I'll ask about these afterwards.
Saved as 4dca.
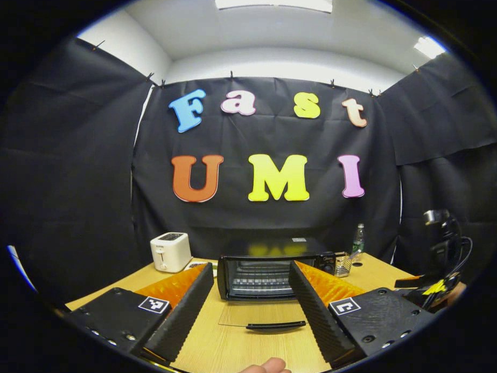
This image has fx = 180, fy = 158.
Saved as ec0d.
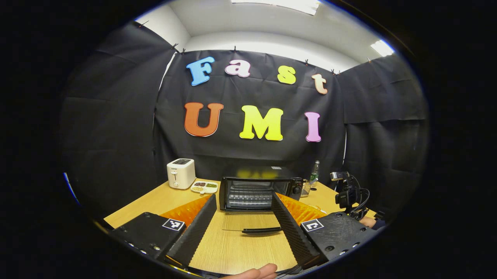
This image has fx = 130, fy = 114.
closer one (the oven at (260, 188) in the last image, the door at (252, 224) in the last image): the door
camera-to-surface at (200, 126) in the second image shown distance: 0.867 m
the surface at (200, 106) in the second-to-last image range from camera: 0.976 m
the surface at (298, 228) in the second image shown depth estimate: 0.063 m
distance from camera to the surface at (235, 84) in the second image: 0.898 m
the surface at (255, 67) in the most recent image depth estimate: 0.913 m
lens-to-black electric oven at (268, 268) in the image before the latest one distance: 0.588 m
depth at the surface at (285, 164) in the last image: 0.920 m
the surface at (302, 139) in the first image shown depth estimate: 0.951 m
